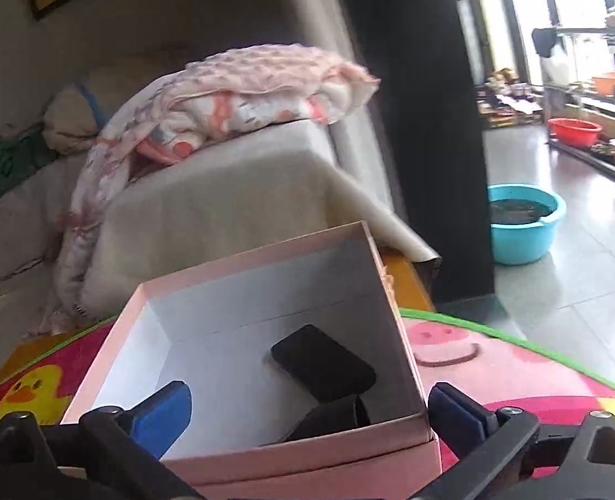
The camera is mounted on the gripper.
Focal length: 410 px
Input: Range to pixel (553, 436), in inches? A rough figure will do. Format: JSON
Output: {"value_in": 3}
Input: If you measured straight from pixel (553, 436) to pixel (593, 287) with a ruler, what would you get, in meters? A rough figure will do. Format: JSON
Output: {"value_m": 1.23}
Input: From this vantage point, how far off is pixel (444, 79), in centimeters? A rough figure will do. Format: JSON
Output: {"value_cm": 83}
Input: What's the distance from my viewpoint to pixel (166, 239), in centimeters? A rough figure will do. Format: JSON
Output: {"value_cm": 41}
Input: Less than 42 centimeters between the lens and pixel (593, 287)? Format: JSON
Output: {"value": false}
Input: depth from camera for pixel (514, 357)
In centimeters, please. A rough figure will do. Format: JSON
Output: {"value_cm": 24}
